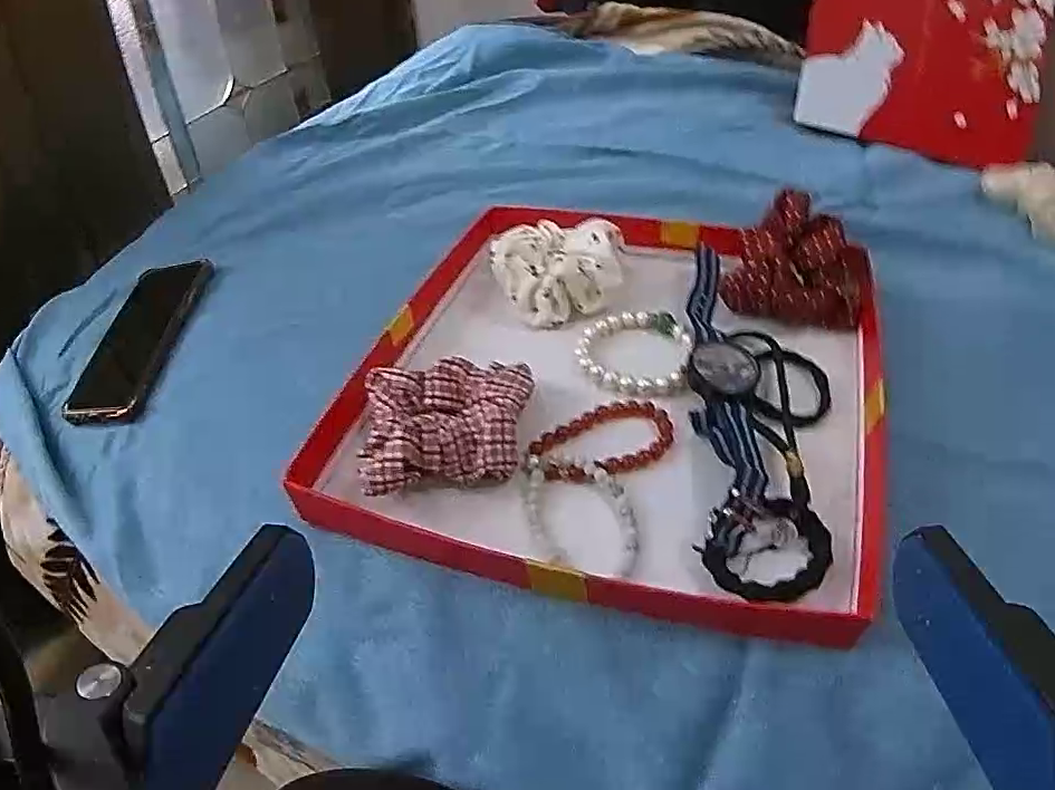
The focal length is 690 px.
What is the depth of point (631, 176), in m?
0.56
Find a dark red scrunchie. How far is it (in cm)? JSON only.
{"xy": [796, 260], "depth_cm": 39.7}
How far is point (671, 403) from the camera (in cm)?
35.5
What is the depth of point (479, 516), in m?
0.30
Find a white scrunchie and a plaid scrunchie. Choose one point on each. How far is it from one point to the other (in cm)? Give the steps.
White scrunchie: pixel (562, 271), depth: about 39.3 cm
Plaid scrunchie: pixel (444, 439), depth: about 30.2 cm
Offset across the image: about 9.6 cm
Depth offset = 39.3 - 30.2 = 9.1 cm
Total distance = sqrt(offset across the image^2 + depth offset^2) = sqrt(9.6^2 + 9.1^2) = 13.2 cm
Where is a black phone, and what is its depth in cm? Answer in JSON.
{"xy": [137, 344], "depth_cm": 41.3}
